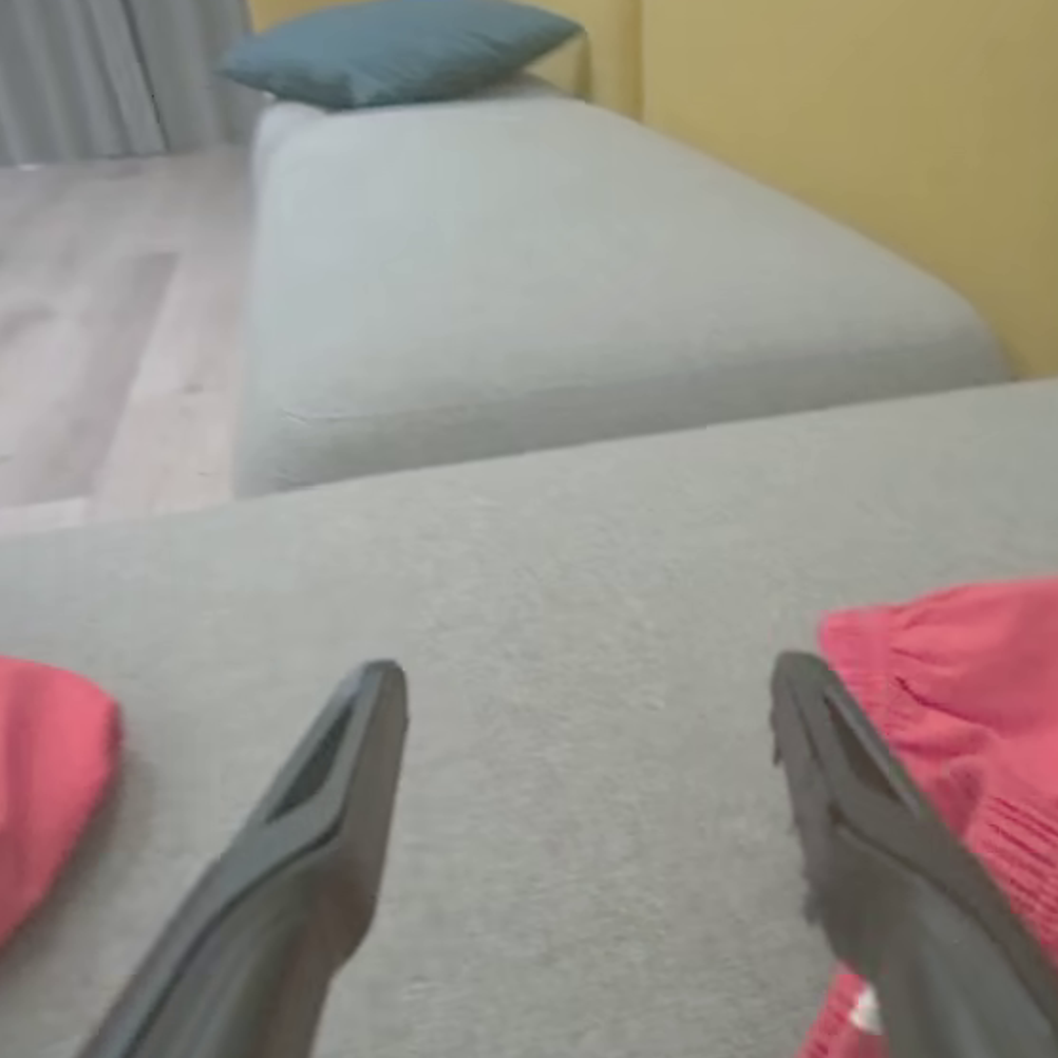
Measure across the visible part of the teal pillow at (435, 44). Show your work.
Actual size ≈ 63.9 cm
Edge pixels: (222, 64), (580, 32)
Size in the image = sqrt((580 - 222)^2 + (64 - 32)^2) = 359 px
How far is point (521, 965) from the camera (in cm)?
21.8
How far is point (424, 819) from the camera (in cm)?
25.2
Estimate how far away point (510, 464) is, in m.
0.446
